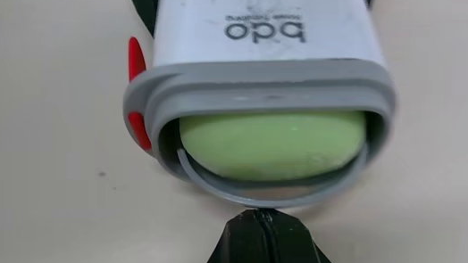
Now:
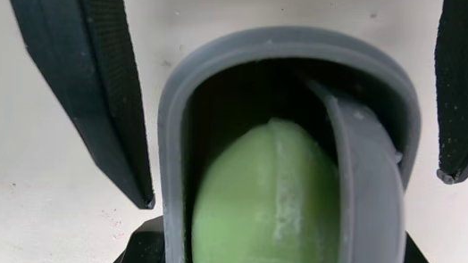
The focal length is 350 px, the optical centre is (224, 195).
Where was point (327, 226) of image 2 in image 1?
moved
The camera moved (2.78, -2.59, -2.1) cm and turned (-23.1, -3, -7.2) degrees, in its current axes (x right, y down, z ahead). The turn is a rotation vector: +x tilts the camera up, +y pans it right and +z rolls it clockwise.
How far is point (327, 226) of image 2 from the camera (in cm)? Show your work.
Same point in image 1: it moved, so can't triangulate
Estimated depth ≈ 5.5 cm
